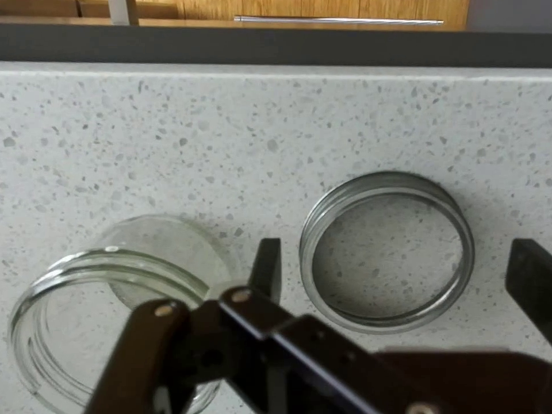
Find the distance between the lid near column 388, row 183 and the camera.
I'd say 19.6 centimetres.
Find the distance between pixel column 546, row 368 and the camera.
I'd say 8.0 centimetres.
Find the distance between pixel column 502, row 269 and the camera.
I'd say 22.1 centimetres.
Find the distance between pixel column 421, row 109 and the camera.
I'd say 18.7 centimetres.
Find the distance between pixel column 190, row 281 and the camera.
I'd say 16.8 centimetres.
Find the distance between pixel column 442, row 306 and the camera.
I'd say 22.5 centimetres.
